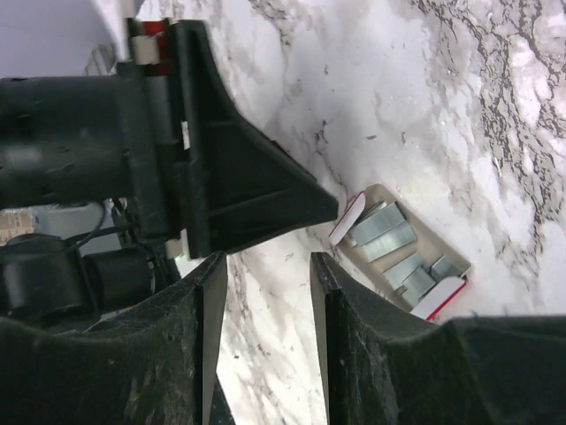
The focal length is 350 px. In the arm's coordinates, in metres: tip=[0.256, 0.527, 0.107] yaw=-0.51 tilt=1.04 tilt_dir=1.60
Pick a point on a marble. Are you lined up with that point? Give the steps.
Marble: pixel (431, 99)
Going straight down, the gripper lands at: (363, 238)
Offset right in the image ≈ 0.040 m
Offset up in the image ≈ 0.078 m
Image right, in the arm's axes = (cos(yaw), sin(yaw)) = (cos(-0.51), sin(-0.51)) = (0.873, -0.488)
Image up, in the arm's axes = (-sin(yaw), cos(yaw)) = (0.488, 0.873)
Move = offset right · image right + offset up · image up = 0.040 · (0.873, -0.488) + 0.078 · (0.488, 0.873) = (0.073, 0.049) m
New position = tip + move = (0.256, 0.527) + (0.073, 0.049) = (0.329, 0.576) m
Distance to move = √(0.073² + 0.049²) = 0.088 m
Lined up (within 0.02 m)? 0.088 ≥ 0.02, so no
